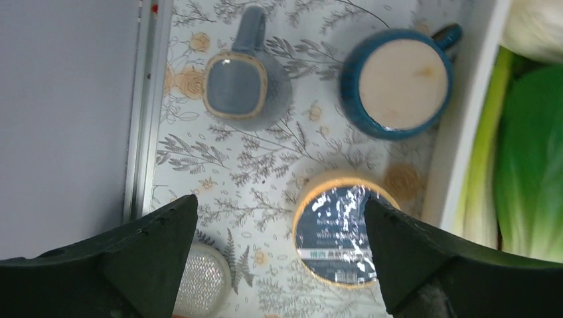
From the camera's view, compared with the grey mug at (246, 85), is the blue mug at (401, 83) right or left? right
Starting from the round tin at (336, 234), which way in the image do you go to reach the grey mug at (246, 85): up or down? up
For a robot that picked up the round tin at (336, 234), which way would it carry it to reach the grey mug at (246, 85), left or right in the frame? left
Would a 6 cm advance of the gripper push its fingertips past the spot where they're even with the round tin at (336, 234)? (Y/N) Y
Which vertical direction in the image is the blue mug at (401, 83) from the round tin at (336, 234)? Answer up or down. up
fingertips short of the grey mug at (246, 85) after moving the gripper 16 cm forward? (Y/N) N
